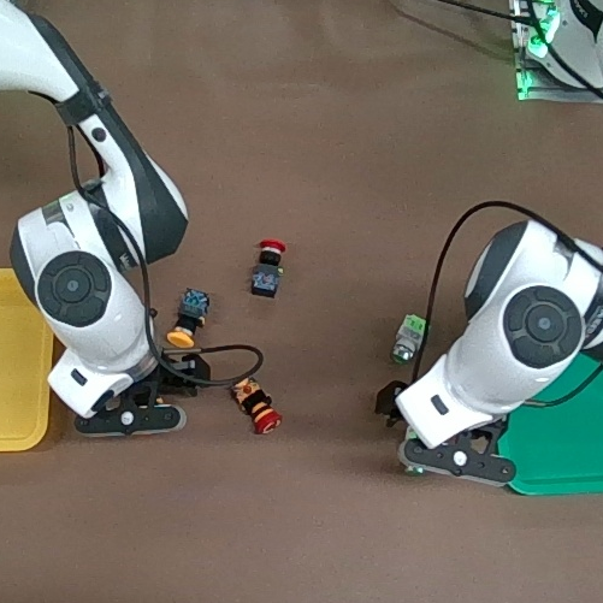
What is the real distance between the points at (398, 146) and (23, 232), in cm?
66.5
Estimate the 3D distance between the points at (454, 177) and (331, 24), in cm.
32.5
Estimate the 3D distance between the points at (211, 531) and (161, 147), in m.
0.590
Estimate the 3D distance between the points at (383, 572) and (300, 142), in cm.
64.8
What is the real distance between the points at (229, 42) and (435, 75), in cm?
33.5
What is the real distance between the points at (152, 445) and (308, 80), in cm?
63.0
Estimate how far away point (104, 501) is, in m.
1.044
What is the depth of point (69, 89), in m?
0.727
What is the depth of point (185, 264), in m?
1.154
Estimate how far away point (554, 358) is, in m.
0.650
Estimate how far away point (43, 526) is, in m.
1.033
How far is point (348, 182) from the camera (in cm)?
119.6
